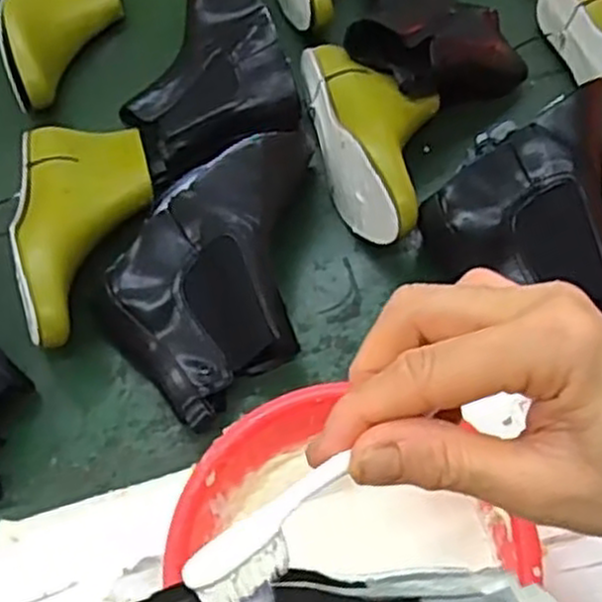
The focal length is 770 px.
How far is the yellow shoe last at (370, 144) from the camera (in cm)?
66.0
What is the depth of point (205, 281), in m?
0.56
